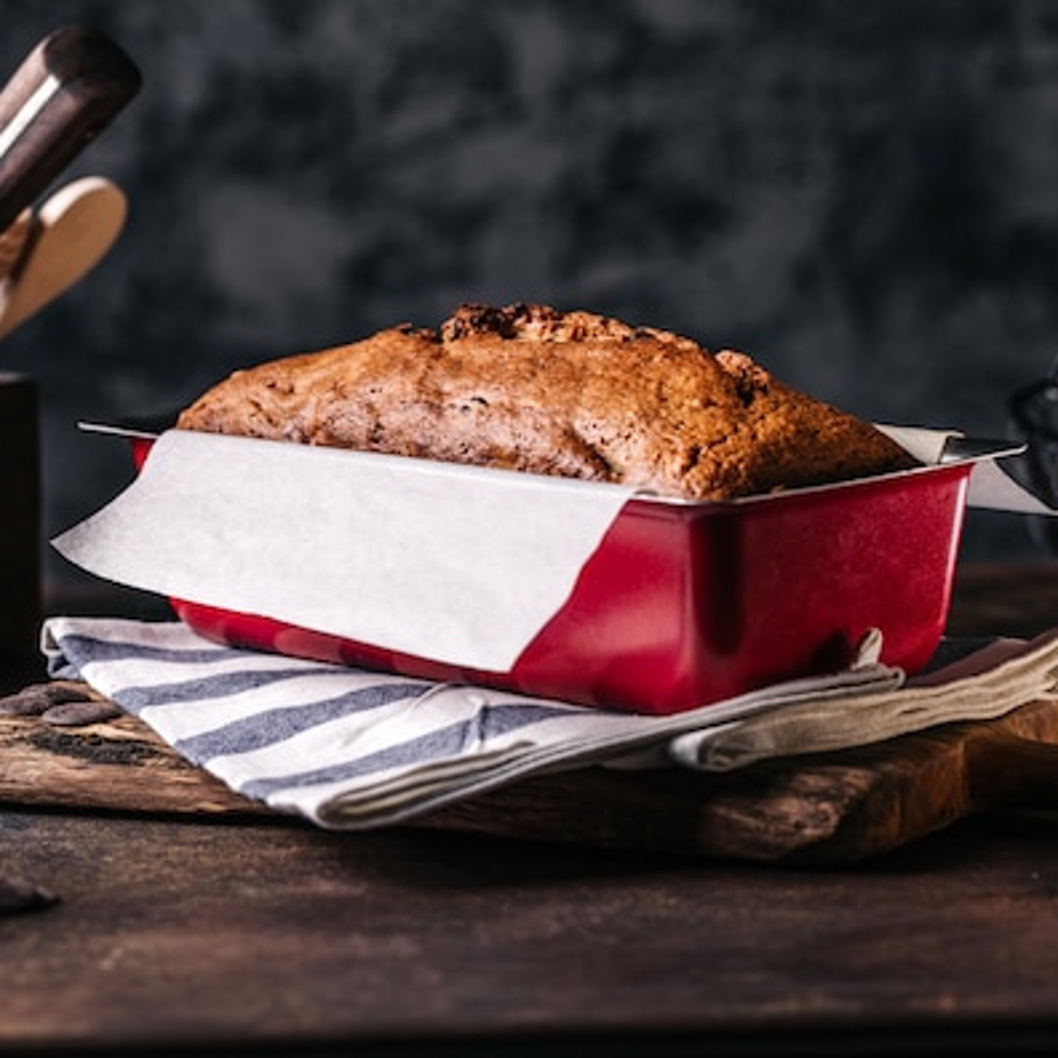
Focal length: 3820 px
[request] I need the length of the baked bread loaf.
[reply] It comes to about 9.0 inches.
